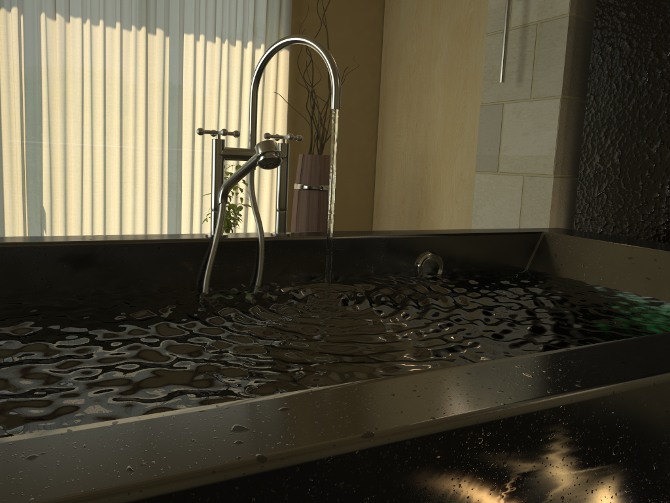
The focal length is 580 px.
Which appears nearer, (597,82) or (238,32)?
(597,82)

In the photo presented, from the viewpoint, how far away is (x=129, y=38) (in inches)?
125

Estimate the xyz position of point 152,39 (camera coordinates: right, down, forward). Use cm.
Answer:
(-102, -113, 323)

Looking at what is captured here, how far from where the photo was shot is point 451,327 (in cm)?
110

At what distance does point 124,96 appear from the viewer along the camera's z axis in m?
3.21

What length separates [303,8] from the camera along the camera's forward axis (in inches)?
145

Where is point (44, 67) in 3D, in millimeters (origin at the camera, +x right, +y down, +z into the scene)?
(-1515, -910, 3021)

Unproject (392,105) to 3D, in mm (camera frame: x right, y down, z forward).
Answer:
(388, -915, 3883)

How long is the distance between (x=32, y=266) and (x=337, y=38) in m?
3.06

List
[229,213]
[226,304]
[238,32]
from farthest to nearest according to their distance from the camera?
[238,32], [229,213], [226,304]

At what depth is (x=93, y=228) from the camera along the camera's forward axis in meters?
3.23

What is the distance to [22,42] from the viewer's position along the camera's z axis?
295 centimetres

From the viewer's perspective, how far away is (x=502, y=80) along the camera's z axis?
7.88 feet

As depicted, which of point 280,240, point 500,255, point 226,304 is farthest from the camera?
point 500,255

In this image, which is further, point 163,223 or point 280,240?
point 163,223

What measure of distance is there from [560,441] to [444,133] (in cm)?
307

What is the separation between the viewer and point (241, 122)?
3.54m

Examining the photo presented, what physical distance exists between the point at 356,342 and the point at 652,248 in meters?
0.98

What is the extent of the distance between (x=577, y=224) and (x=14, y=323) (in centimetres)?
196

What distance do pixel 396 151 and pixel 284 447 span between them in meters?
3.59

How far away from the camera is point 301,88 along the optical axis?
147 inches

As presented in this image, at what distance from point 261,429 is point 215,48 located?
132 inches

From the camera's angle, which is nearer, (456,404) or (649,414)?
(456,404)
